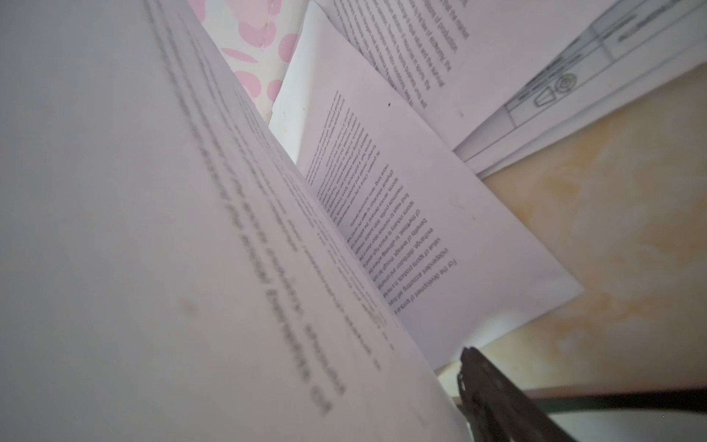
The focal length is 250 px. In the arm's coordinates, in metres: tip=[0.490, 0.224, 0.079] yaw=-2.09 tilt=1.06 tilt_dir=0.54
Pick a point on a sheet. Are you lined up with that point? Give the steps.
Sheet: pixel (465, 275)
Going straight down, the gripper lands at: (449, 323)
Gap right in the image ≈ 0.008 m
Gap up in the image ≈ 0.026 m
Image right, in the arm's axes = (cos(yaw), sin(yaw)) = (cos(-2.09), sin(-2.09)) = (-0.496, -0.868)
Image up, in the arm's axes = (-sin(yaw), cos(yaw)) = (0.868, -0.496)
Move = gap right × image right + gap up × image up = 0.008 × (-0.496, -0.868) + 0.026 × (0.868, -0.496) = (0.019, -0.020) m
Goal = tip + move = (0.490, 0.224) + (0.019, -0.020) = (0.509, 0.204) m
Distance to move = √(0.019² + (-0.020)²) = 0.028 m
Lined up (within 0.02 m)? 0.028 ≥ 0.02, so no
